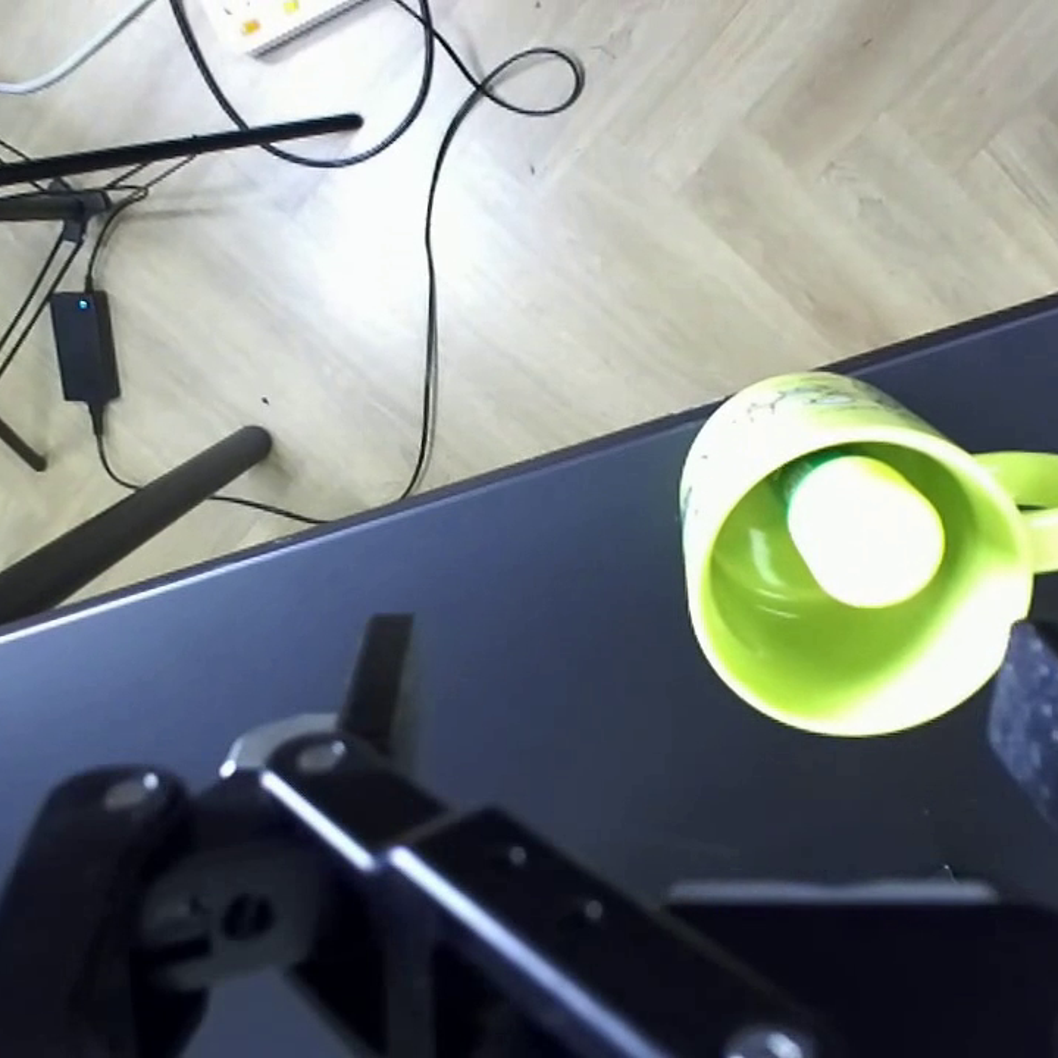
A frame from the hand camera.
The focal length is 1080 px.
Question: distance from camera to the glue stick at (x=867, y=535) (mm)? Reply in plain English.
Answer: The estimated depth of the glue stick at (x=867, y=535) from the camera is 248 millimeters.

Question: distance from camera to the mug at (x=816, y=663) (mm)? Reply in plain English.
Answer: The estimated depth of the mug at (x=816, y=663) from the camera is 312 millimeters.

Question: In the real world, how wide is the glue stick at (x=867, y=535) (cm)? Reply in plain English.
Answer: The span of the glue stick at (x=867, y=535) from edge to edge is 3.1 centimeters.

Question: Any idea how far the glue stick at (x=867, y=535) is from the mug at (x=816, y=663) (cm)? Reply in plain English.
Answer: The glue stick at (x=867, y=535) and the mug at (x=816, y=663) are 7.4 centimeters apart.

